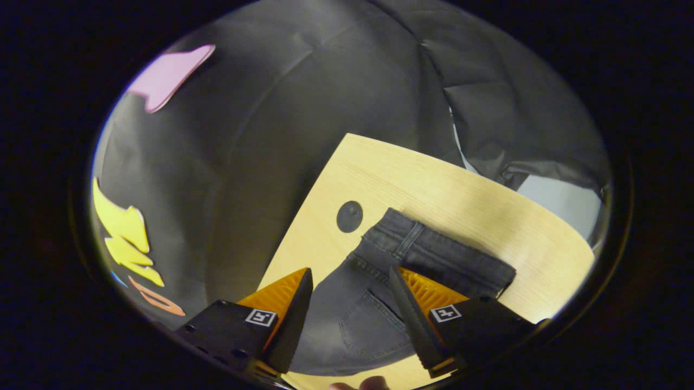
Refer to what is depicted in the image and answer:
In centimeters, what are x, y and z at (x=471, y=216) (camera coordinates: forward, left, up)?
(15.2, -13.3, -2.0)

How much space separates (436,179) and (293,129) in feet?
0.901

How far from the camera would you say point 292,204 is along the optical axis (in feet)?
1.282

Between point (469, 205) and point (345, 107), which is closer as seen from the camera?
point (469, 205)

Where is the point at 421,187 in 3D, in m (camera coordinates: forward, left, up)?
(0.208, -0.093, 0.018)

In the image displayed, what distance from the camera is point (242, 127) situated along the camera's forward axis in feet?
0.776

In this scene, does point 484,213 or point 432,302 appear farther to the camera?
point 484,213

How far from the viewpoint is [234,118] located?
0.719 feet

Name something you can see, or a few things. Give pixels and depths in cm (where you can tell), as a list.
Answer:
- jeans (373, 304)
- table (460, 200): 16.7 cm

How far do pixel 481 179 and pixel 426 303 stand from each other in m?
0.161

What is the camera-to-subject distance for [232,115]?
214mm

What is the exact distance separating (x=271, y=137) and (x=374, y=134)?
9.36 inches

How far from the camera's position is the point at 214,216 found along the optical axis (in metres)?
0.270

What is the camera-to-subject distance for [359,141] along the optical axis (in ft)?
1.086

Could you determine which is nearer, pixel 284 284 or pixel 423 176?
pixel 284 284

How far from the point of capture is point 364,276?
0.183 metres

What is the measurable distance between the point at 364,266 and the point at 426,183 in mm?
140

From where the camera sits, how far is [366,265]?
189mm
